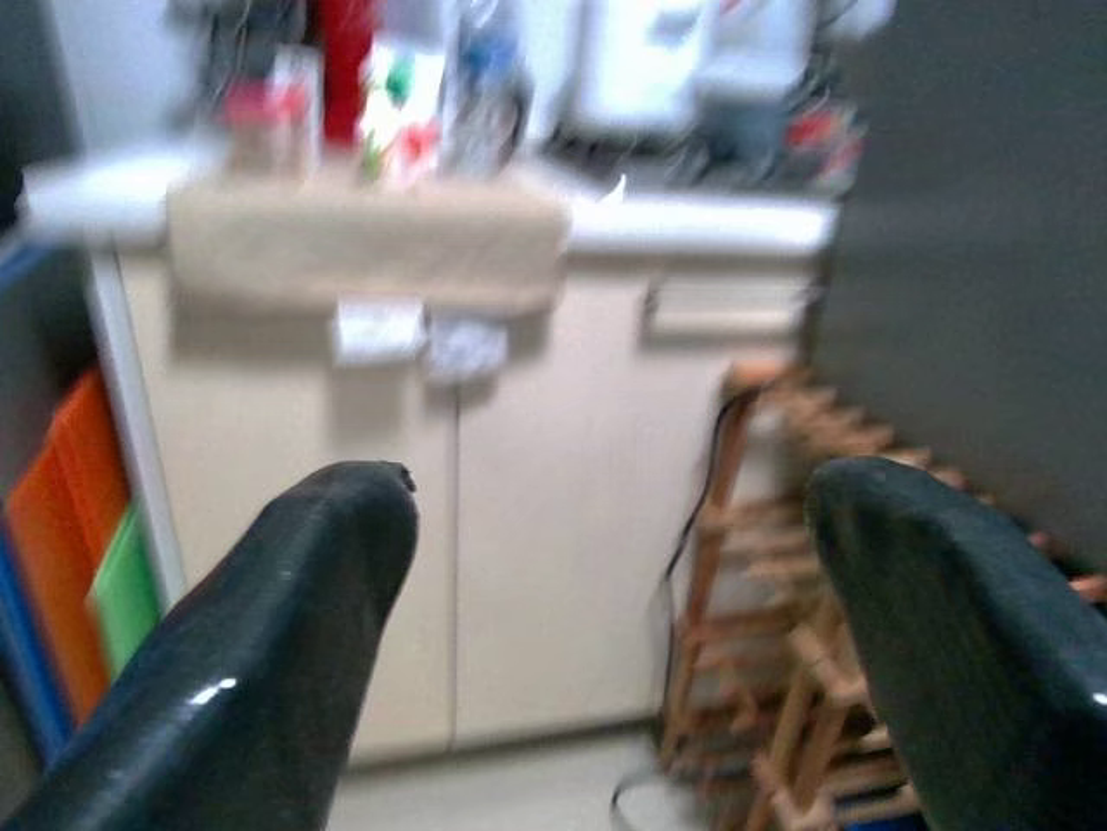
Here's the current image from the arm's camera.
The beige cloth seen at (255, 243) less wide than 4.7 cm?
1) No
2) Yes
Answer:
1)
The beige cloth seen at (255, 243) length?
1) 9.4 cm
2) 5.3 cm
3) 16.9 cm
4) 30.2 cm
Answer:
4)
